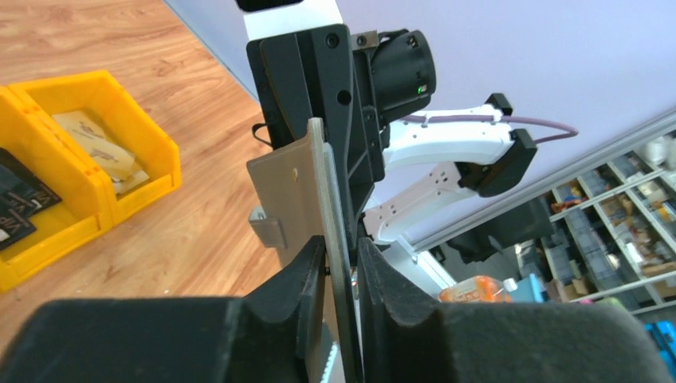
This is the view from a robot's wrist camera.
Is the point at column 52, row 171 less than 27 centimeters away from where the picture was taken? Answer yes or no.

No.

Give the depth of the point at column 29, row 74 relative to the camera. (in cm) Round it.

47 centimeters.

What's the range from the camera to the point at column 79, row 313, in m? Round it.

0.03 meters.

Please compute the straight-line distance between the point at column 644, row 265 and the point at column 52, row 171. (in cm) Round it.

500 centimeters.

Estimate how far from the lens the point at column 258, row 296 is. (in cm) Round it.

8 centimeters.

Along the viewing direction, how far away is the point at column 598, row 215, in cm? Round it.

460 centimeters.

